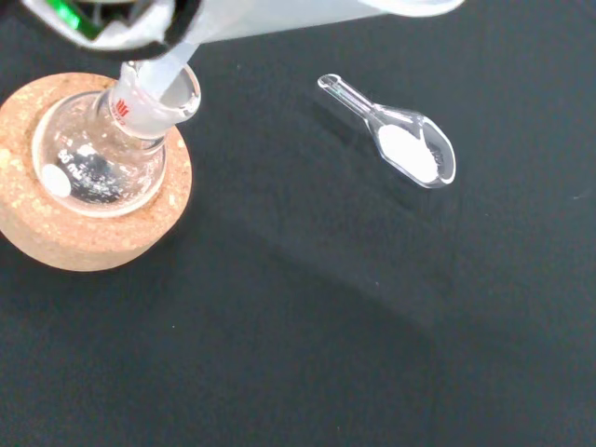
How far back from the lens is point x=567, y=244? Approx. 43.8 centimetres.
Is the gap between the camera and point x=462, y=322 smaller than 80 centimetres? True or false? True.
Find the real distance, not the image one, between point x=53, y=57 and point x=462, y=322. Approx. 26.8 centimetres.
